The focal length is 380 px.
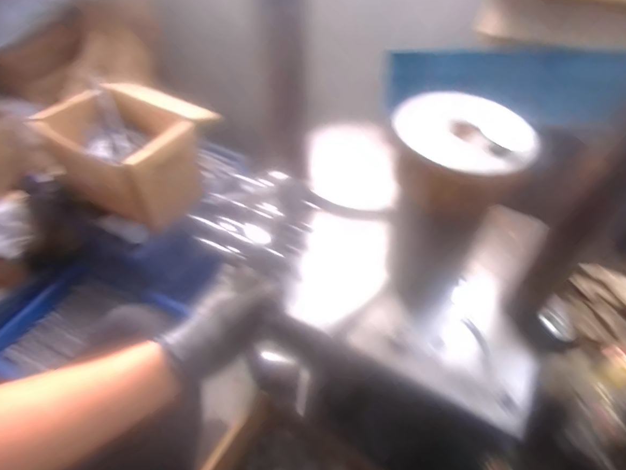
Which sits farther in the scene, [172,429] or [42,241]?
[42,241]

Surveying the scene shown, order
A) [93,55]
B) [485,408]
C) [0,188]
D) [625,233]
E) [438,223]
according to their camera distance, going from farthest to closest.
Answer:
1. [93,55]
2. [0,188]
3. [625,233]
4. [438,223]
5. [485,408]

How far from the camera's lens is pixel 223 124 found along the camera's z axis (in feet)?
3.029

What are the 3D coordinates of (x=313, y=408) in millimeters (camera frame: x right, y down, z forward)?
(2, 358, 794)

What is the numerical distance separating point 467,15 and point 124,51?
0.952 m

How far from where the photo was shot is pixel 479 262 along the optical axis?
1.867 ft

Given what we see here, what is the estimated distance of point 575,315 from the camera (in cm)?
62.6

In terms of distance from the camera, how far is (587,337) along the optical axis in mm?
602

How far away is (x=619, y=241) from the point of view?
2.352ft

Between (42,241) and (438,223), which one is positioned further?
(42,241)

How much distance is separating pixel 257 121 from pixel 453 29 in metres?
0.475

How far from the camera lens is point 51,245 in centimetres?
84.9

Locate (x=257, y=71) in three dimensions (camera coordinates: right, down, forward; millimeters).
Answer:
(-117, -349, 815)

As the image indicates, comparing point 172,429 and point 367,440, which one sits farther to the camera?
point 367,440

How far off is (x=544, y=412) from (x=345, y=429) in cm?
37.0

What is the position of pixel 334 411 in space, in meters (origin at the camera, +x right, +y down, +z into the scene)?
(0.045, 0.358, 0.784)

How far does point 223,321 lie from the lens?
44.1 cm

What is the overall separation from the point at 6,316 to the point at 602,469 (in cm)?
109.6

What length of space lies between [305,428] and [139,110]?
760 millimetres

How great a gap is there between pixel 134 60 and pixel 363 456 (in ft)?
3.915

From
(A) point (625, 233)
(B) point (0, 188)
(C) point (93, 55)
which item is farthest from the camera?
(C) point (93, 55)

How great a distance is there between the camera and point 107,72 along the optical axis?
1.146 meters

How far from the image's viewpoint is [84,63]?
1.118 meters
